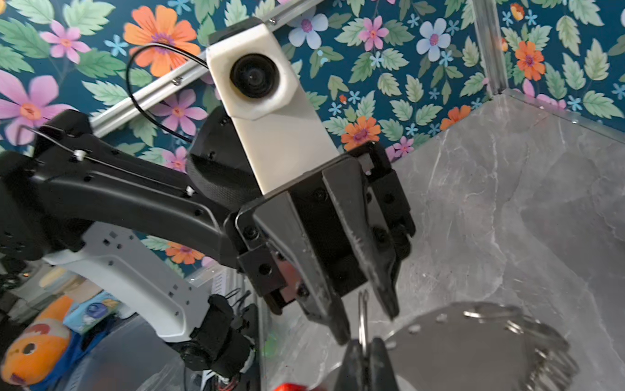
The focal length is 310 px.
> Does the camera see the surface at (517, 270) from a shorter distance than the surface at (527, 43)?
yes
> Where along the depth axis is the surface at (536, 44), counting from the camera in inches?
22 inches
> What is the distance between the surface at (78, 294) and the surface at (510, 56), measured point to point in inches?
46 inches
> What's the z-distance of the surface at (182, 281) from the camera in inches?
19 inches
